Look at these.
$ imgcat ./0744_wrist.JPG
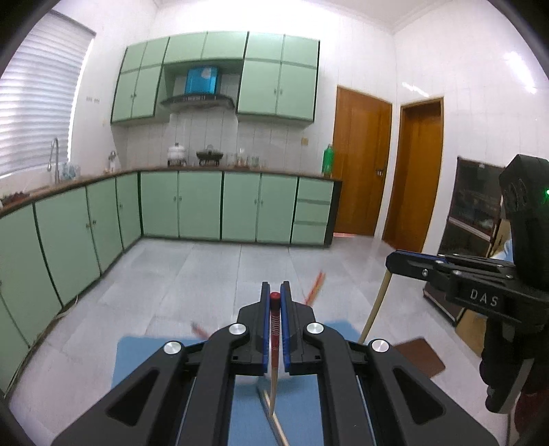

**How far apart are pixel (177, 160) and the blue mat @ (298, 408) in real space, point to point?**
2.33 meters.

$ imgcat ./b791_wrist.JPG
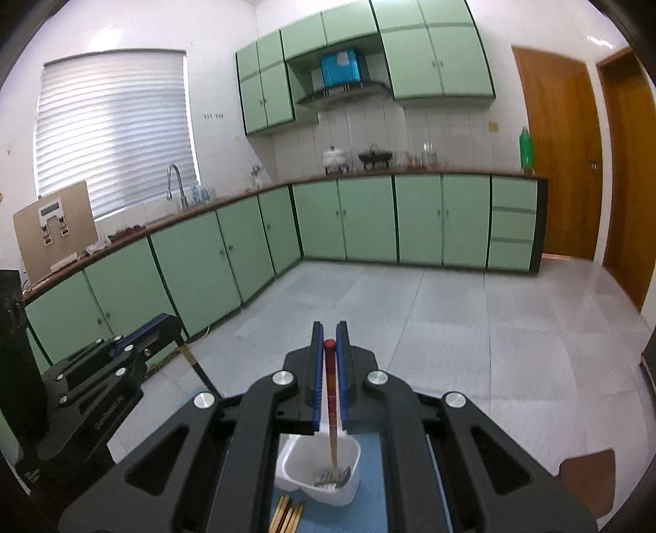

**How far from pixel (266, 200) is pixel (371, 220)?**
0.86 meters.

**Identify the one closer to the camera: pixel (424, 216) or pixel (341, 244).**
Pixel (424, 216).

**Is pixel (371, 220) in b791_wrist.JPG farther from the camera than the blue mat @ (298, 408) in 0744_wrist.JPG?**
Yes.

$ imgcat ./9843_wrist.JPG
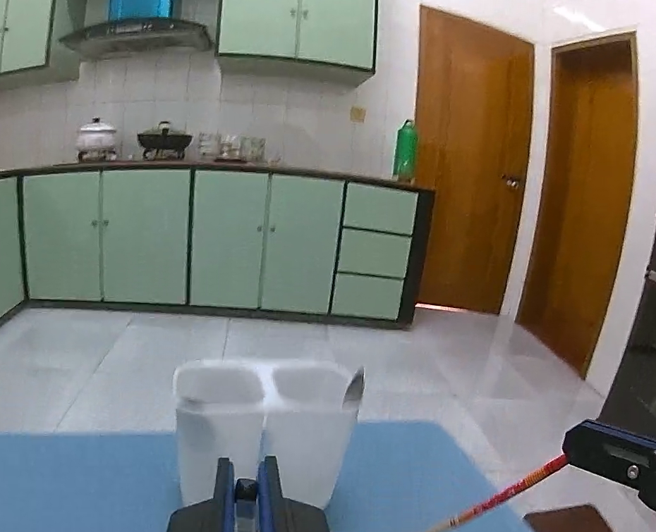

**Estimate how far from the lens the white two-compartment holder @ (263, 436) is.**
0.31 meters.

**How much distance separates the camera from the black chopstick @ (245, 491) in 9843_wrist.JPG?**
0.11 meters.

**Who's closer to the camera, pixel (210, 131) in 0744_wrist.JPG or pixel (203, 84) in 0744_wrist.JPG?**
Pixel (203, 84) in 0744_wrist.JPG.

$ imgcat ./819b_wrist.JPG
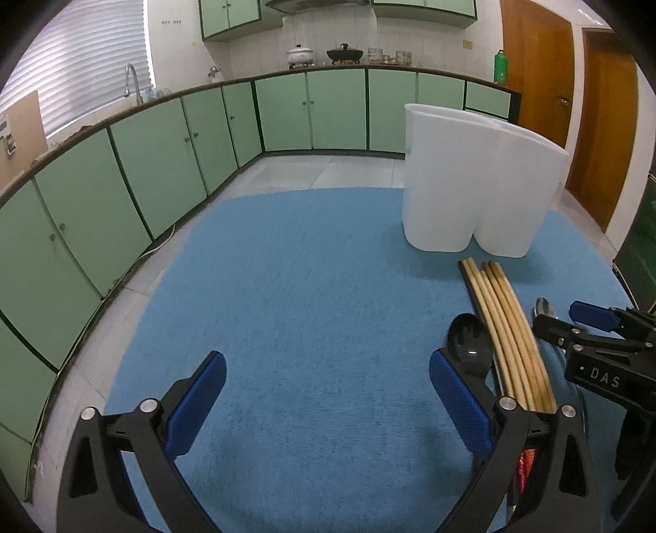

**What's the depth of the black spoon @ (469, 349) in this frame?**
0.13 meters.

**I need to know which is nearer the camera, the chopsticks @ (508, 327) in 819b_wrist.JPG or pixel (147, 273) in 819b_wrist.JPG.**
The chopsticks @ (508, 327) in 819b_wrist.JPG.

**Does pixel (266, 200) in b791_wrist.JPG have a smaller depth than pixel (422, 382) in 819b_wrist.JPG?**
No.

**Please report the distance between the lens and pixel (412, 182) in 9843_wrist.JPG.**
2.30 meters.

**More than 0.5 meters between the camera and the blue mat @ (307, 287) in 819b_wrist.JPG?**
No.

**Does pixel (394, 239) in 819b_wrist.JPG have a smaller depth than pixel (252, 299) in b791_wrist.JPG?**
Yes.

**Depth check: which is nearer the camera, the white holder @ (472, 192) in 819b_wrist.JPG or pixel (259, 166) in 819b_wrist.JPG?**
The white holder @ (472, 192) in 819b_wrist.JPG.

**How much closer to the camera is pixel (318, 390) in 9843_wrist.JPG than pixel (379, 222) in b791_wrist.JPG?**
1.59 meters.

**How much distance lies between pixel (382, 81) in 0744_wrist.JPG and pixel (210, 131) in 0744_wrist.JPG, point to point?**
2.52 meters.

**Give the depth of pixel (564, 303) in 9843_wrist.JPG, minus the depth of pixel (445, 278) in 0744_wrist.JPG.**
2.51 meters.

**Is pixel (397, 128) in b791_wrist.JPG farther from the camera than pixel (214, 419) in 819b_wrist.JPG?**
Yes.

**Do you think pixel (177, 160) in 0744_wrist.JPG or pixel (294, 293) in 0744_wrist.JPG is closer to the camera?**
Pixel (294, 293) in 0744_wrist.JPG.

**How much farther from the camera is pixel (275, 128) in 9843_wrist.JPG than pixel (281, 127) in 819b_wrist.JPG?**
0.67 meters.

